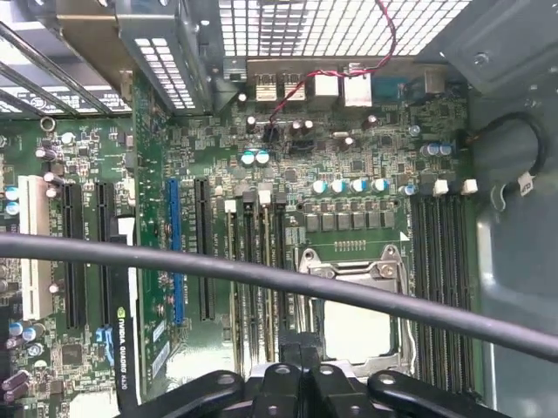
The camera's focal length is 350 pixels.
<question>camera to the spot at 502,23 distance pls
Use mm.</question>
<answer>The z-distance from the camera to the spot at 502,23 is 151 millimeters.</answer>
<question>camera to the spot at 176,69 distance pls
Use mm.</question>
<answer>The z-distance from the camera to the spot at 176,69 is 158 millimeters.</answer>
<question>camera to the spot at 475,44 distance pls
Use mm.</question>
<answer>The z-distance from the camera to the spot at 475,44 is 170 millimeters.</answer>
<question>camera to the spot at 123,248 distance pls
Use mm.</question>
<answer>The z-distance from the camera to the spot at 123,248 is 92 millimeters.</answer>
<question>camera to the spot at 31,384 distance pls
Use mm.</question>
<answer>The z-distance from the camera to the spot at 31,384 is 214 millimeters.</answer>
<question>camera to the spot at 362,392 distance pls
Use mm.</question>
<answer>The z-distance from the camera to the spot at 362,392 is 100 millimeters.</answer>
